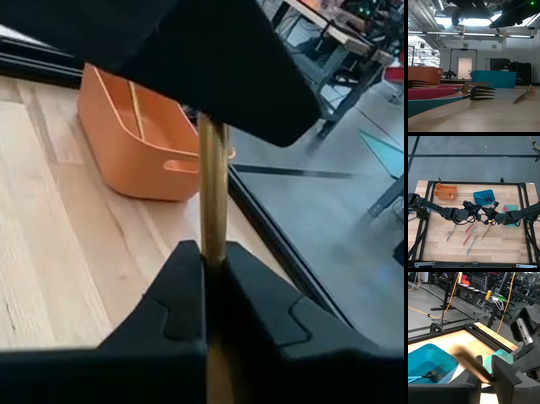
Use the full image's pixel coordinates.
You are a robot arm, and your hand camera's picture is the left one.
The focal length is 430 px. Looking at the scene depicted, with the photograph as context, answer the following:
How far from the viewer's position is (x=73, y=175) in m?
0.445

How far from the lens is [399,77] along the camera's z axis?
4836 mm

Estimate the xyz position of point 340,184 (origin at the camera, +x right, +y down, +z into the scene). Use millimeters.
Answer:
(1030, -131, 3347)

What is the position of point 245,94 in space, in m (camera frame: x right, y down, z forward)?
(0.008, -0.021, 0.086)

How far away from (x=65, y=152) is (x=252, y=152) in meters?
2.585

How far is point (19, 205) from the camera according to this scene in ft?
1.229

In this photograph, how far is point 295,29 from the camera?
3.788 m

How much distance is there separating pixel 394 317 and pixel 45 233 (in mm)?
2309

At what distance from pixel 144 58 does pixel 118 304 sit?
300 mm

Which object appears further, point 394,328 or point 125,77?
point 394,328

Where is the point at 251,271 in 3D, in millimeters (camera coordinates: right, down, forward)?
(10, 14, 87)

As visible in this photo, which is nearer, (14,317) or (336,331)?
(336,331)

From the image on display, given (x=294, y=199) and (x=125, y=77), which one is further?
(x=294, y=199)

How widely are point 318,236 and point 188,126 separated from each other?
2.144m

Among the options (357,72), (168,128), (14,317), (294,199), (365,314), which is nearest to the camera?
(14,317)

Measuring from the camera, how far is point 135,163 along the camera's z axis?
42.6 centimetres

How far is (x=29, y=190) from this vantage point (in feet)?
1.298

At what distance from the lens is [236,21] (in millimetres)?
80

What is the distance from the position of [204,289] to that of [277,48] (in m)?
0.048

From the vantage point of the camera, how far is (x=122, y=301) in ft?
1.171

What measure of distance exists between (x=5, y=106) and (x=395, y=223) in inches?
127.87

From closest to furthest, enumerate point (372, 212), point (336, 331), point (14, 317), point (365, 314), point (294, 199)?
point (336, 331) < point (14, 317) < point (365, 314) < point (294, 199) < point (372, 212)

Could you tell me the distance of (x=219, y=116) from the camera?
0.087m
